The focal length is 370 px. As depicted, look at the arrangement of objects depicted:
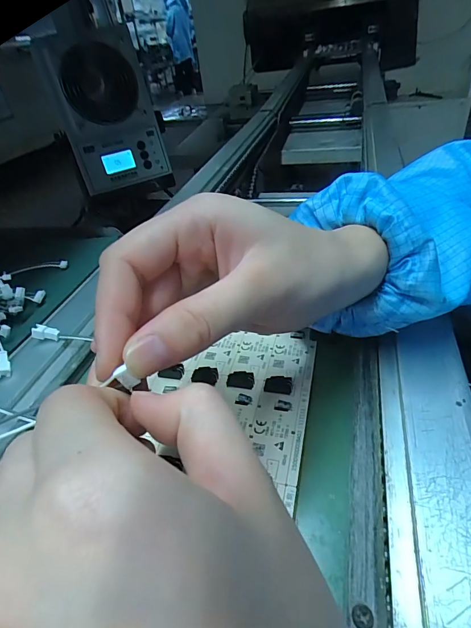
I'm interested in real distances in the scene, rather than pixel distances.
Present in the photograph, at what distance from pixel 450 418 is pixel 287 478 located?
0.091m

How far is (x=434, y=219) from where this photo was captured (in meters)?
0.227

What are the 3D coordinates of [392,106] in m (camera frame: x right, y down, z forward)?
(0.663, -0.878, 1.579)

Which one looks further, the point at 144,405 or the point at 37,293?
the point at 37,293

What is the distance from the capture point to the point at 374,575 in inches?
5.68

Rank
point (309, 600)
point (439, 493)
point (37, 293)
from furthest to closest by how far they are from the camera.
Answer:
point (37, 293) > point (439, 493) > point (309, 600)

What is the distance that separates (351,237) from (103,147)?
55.8 cm

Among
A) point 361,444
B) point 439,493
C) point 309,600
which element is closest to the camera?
point 309,600

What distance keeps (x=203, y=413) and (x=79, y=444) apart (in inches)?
1.57

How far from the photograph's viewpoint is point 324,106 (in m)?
1.281

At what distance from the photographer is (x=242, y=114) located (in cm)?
137.8

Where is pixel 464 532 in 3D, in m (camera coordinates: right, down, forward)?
(0.093, 0.089, 0.152)

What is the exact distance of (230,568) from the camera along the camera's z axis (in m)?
0.071

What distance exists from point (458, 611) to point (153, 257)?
17.0cm

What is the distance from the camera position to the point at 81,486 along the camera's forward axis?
0.070 metres

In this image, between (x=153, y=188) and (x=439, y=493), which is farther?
(x=153, y=188)

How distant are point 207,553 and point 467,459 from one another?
15.9 centimetres

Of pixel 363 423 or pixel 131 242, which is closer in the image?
pixel 131 242

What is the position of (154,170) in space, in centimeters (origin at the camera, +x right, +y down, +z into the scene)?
(-14.1, -25.0, 64.8)

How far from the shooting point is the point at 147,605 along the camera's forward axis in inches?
2.43

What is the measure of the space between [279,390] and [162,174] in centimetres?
54.3

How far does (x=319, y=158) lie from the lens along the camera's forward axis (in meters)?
0.969

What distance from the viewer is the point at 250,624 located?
2.61 inches
